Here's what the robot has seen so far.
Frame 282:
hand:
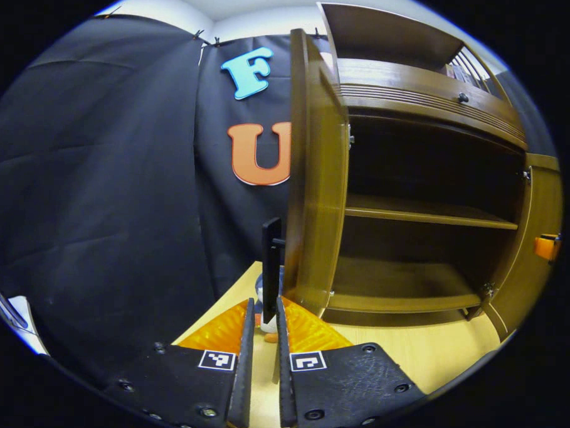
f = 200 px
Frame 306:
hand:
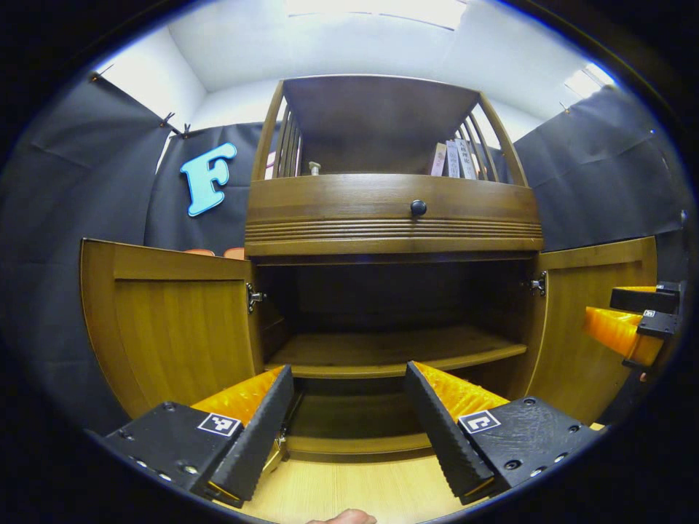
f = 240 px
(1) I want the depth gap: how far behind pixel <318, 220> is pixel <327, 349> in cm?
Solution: Approximately 13.8 cm.
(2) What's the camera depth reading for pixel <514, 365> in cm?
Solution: Approximately 37.3 cm.
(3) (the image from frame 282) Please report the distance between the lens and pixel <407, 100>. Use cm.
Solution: Approximately 26.4 cm.
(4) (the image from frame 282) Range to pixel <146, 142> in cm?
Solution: Approximately 52.3 cm.
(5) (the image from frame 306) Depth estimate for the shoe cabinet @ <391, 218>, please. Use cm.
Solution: Approximately 34.4 cm.
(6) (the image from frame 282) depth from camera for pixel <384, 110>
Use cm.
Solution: Approximately 28.5 cm.
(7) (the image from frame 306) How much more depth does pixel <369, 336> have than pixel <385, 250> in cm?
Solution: Approximately 25.1 cm.
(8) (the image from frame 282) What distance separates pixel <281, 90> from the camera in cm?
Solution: Approximately 67.1 cm.
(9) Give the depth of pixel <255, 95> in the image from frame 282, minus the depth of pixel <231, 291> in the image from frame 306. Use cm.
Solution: 38.7 cm.
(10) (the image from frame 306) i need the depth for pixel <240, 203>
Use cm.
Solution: Approximately 76.9 cm.
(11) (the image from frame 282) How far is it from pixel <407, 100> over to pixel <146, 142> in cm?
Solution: Approximately 74.9 cm.
